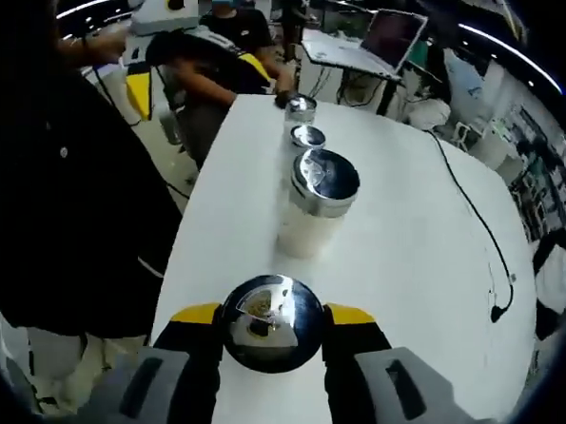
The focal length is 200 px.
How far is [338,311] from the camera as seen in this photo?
0.096m

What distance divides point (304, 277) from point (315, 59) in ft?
1.641

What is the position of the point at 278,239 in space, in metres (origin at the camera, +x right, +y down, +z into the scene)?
(-0.006, 0.033, 0.241)

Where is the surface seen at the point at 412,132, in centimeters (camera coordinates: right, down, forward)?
(37.6, -22.9, 45.7)

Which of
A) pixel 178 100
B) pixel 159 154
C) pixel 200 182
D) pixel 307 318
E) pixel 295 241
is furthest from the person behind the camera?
pixel 159 154

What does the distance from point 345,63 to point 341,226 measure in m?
0.451

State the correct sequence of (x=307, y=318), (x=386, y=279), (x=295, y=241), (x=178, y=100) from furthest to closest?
(x=178, y=100) → (x=386, y=279) → (x=295, y=241) → (x=307, y=318)

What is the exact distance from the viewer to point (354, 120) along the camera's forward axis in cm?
43.0

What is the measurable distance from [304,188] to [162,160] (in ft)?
5.041

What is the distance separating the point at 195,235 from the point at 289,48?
3953 mm

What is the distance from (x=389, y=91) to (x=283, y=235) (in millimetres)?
731

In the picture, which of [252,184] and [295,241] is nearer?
[295,241]

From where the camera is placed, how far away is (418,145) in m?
0.420

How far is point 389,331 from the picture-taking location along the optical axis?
0.188 m

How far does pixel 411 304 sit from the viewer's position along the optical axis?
207mm

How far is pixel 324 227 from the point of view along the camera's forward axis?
0.161 m

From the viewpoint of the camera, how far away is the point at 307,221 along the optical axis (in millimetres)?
156

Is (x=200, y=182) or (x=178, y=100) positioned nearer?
(x=200, y=182)

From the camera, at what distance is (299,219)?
0.161 m

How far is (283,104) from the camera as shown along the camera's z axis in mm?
413

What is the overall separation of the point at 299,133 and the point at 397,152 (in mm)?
288

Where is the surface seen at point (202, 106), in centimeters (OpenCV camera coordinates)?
(-30.3, -40.5, 64.4)

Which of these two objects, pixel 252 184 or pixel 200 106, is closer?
pixel 252 184
